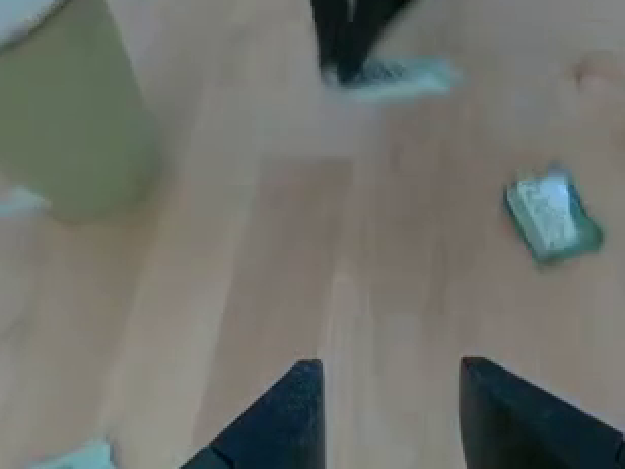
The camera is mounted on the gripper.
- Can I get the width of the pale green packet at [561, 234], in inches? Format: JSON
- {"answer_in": 1.2}
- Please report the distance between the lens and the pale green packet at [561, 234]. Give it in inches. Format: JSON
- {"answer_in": 11.6}
